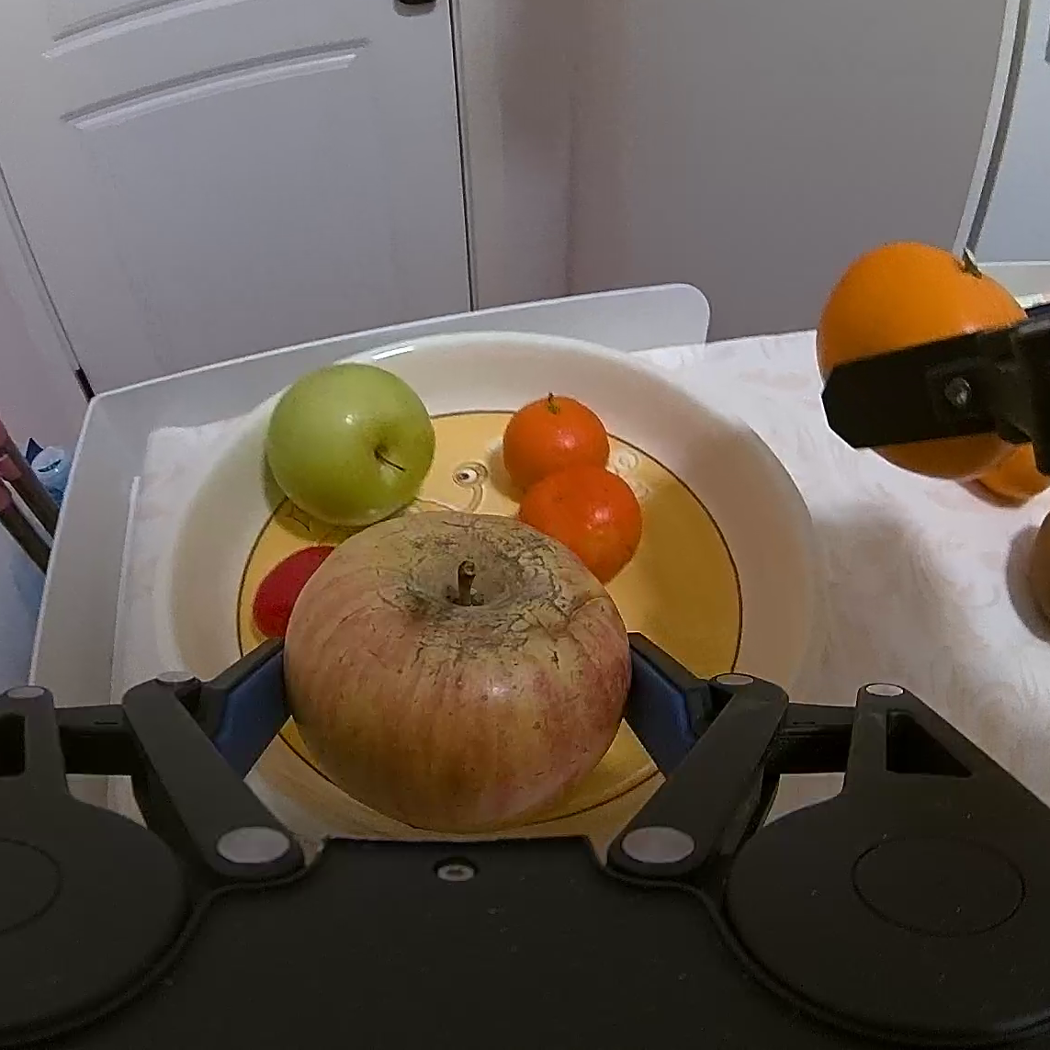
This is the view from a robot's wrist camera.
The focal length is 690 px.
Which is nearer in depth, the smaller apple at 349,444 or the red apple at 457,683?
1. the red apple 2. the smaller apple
1.
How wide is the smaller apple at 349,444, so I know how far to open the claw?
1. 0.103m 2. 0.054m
2.
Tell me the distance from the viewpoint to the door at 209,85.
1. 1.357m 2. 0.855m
2.
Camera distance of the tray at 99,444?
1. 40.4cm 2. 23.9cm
2.
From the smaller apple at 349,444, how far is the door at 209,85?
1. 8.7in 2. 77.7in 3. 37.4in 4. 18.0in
3.
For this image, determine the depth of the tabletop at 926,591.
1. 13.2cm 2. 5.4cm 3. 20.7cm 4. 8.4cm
3.
